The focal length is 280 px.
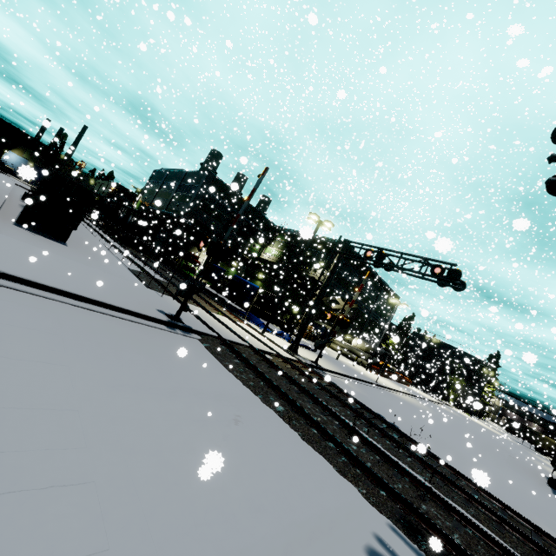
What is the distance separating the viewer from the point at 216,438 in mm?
5520

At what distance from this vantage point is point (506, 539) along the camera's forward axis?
306 inches

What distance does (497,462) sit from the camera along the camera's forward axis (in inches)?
778

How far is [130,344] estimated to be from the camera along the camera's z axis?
7.79 metres

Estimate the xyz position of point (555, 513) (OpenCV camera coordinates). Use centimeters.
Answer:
(1371, 1165, 1373)

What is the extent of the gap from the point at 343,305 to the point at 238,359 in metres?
10.8

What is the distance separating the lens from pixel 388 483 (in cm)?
671

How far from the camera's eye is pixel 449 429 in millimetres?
23844

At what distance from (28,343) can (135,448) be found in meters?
3.23

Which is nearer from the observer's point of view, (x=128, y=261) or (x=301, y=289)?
(x=128, y=261)

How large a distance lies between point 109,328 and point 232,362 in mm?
4382

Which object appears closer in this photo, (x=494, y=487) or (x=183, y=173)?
(x=494, y=487)

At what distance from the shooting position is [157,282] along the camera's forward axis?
733 inches

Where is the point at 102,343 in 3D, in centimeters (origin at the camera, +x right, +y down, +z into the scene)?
(-440, 164, 696)

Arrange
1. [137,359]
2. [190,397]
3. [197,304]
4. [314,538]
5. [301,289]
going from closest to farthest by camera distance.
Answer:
[314,538], [190,397], [137,359], [197,304], [301,289]

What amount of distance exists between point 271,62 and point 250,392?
438 inches

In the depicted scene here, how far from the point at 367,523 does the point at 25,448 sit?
5785 mm

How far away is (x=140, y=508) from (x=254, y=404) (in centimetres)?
494

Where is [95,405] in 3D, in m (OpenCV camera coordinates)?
(-3.08, 2.15, 4.69)

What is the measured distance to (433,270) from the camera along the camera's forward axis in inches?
584

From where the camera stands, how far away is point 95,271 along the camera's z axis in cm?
1297

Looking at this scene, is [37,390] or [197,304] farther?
[197,304]

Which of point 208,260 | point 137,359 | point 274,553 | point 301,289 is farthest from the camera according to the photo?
point 301,289
